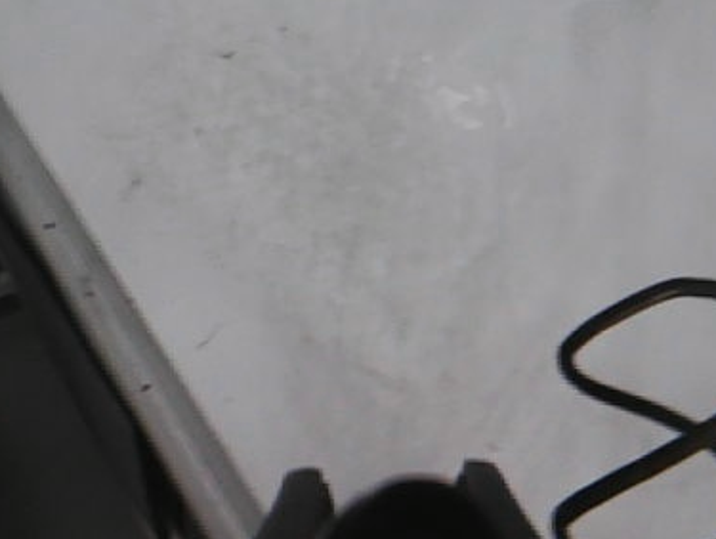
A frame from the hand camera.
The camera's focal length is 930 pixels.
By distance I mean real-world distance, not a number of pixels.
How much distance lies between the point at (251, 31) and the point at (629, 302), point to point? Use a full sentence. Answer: distance from the point at (251, 31) to the point at (629, 302) is roughly 15.4 centimeters
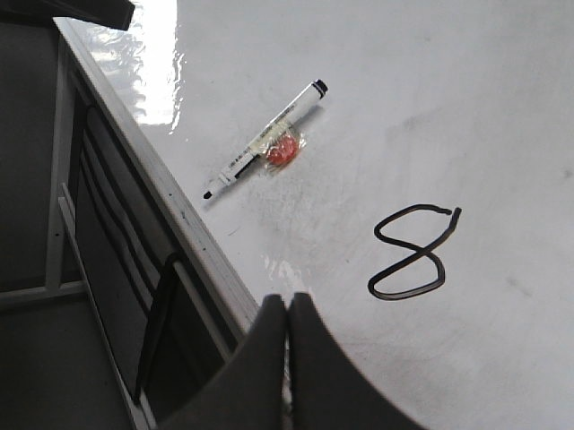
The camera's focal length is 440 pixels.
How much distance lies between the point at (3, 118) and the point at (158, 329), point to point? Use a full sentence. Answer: distance from the point at (3, 118) to the point at (158, 329) is roughly 64.4 centimeters
